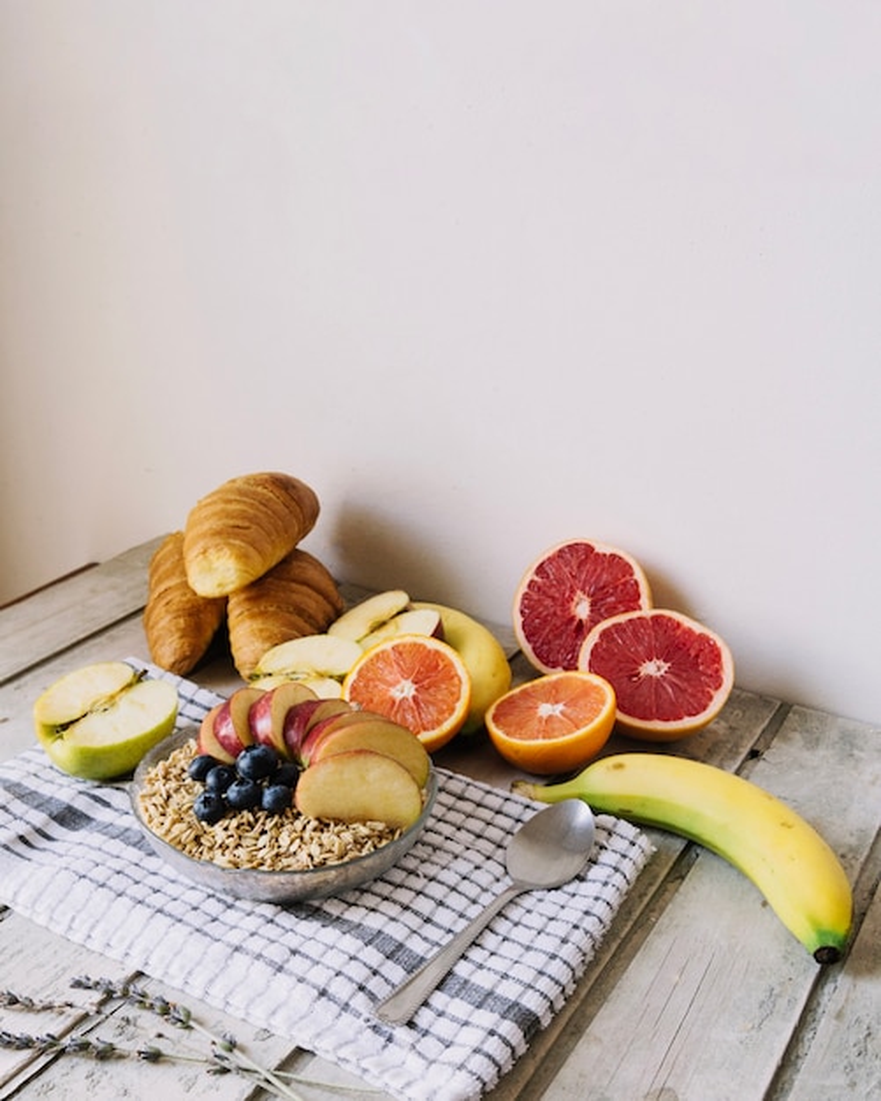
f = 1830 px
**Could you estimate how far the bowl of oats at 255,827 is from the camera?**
Looks like 89.1 centimeters.

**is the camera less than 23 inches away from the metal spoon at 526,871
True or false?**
false

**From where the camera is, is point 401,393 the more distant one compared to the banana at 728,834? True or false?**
true

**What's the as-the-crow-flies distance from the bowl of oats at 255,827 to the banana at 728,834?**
I'd say 24.0 centimeters.

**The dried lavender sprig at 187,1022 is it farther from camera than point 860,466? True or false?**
false

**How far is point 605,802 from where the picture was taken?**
96.6 centimeters, roughly.

